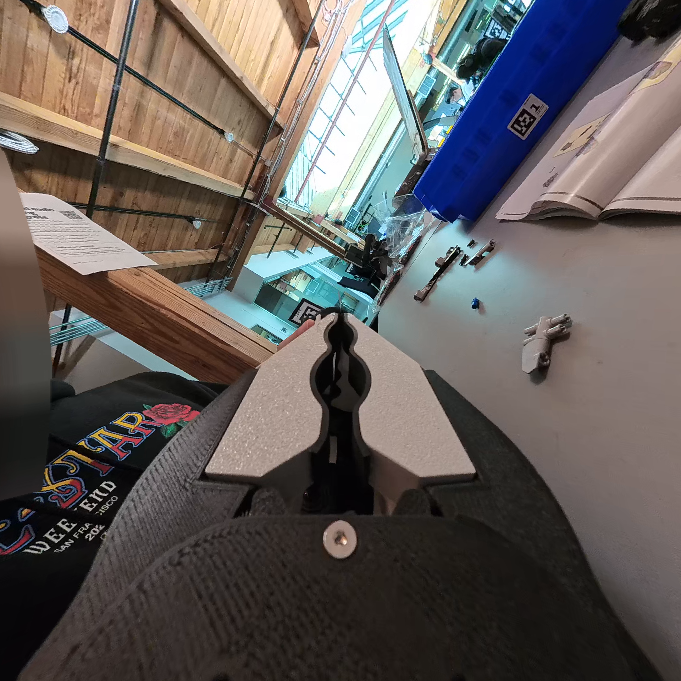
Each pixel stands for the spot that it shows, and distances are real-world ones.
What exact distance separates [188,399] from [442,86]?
6.05m

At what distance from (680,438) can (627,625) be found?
0.05m

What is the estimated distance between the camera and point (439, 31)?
444.5cm

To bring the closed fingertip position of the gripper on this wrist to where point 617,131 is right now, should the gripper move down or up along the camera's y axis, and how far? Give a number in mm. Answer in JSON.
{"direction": "up", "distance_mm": 110}

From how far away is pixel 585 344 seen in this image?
5.28 inches

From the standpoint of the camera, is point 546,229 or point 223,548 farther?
point 546,229

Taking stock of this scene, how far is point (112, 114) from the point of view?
2.10 meters

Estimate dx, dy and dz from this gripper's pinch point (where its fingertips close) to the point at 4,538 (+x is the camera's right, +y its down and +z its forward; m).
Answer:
(-0.215, 0.141, 0.030)

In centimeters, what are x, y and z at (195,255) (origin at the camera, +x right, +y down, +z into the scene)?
(-239.9, -140.9, 472.0)

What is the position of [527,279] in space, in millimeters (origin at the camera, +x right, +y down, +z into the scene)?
(138, -45, 212)

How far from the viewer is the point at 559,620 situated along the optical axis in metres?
0.04

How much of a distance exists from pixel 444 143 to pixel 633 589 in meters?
0.46

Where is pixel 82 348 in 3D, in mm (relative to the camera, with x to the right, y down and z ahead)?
(-2724, 88, 3021)

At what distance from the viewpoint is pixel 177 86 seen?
295.2 centimetres

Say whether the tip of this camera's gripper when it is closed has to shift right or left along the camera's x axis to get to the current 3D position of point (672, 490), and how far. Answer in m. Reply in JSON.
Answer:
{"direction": "right", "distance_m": 0.094}

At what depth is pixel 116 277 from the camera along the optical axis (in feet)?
2.81

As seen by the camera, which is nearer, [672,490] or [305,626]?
[305,626]

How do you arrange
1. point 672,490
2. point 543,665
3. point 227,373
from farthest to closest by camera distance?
point 227,373, point 672,490, point 543,665

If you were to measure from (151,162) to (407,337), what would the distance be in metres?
3.61

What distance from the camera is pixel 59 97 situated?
7.066 feet

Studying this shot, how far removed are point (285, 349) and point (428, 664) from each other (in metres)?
0.08

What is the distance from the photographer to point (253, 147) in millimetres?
4734

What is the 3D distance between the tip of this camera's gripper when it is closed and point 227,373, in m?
0.83

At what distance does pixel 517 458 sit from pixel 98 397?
421mm

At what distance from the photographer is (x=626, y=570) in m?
0.08

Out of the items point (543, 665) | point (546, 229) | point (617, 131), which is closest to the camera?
point (543, 665)

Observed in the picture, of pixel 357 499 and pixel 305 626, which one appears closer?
pixel 305 626
